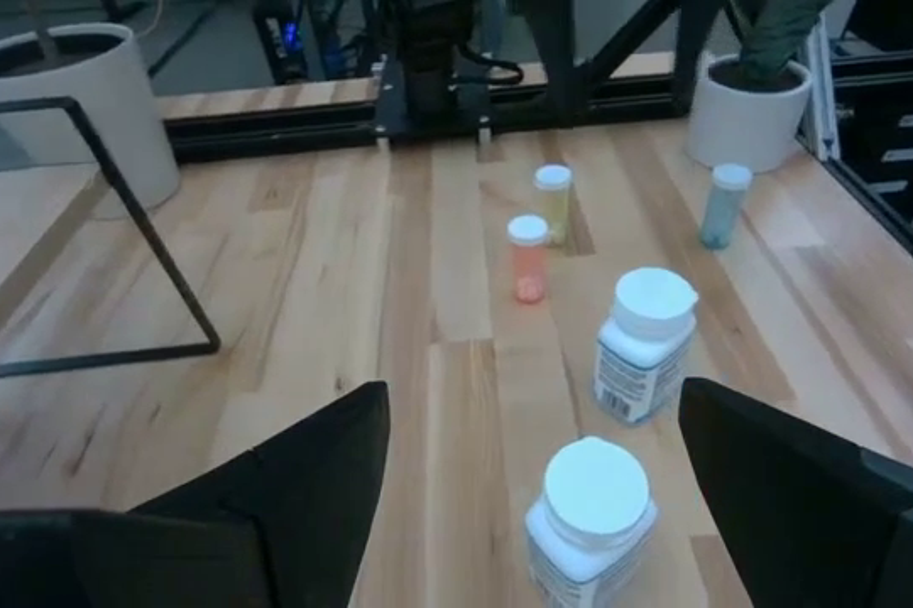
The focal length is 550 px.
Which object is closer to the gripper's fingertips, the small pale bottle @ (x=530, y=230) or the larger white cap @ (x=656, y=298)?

the larger white cap

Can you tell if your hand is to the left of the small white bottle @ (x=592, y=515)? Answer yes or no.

yes

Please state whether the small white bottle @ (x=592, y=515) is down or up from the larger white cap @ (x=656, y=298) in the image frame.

down

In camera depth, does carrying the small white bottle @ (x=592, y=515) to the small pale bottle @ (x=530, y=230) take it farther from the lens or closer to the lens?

farther

